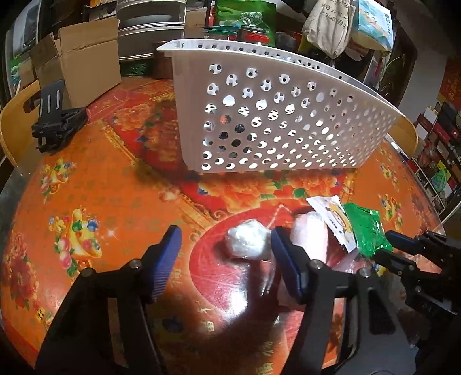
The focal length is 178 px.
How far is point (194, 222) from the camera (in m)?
0.15
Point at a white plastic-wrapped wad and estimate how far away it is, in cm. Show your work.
Pixel: (249, 243)
Endpoints: (248, 219), (248, 260)
Span in the image = 260 − 219 = 41 px
Physical span ≈ 2.9 cm
Distance = focal length × physical span / span in the image = 178 × 2.9 / 41 = 12.6 cm
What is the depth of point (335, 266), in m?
0.13
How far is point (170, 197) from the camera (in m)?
0.16
